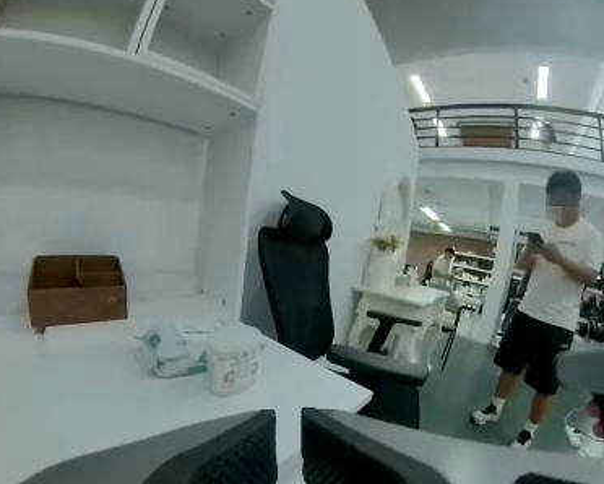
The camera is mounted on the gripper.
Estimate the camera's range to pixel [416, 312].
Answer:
It's about 122.9 cm away.
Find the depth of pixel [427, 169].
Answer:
Somewhere near 383.9 cm.
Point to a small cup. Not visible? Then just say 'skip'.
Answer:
[236, 359]
